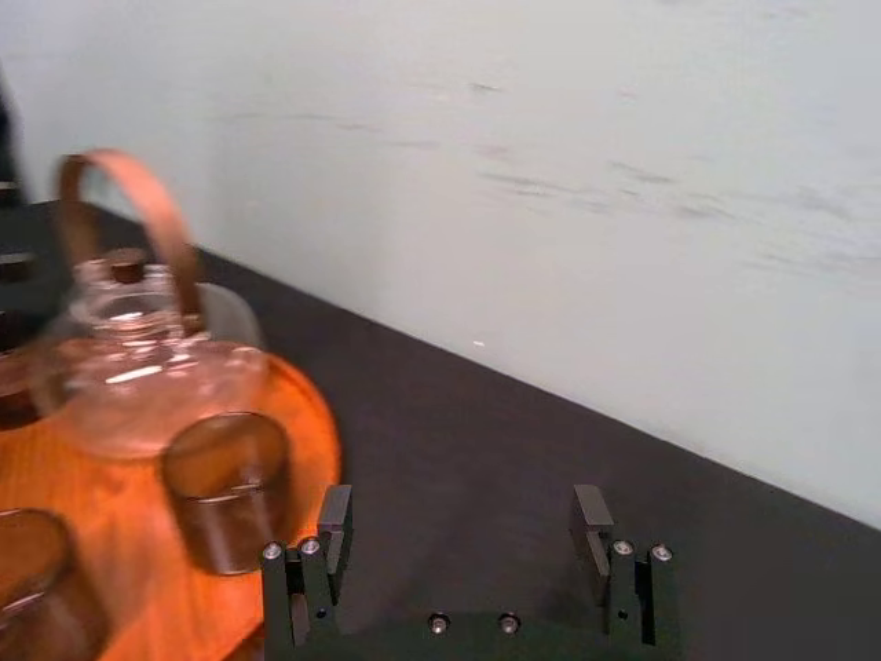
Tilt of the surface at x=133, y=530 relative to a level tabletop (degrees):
1°
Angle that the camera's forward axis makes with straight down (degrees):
60°
